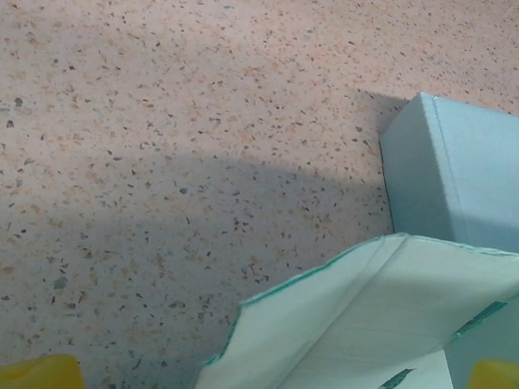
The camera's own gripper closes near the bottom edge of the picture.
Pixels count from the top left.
fingertip line-up move for the paper box at pixel x=480, y=177 ... Right: 0.09 metres, up: 0.02 metres.
the paper box at pixel x=480, y=177 offset from fingertips along pointing direction ... 0.11 metres.
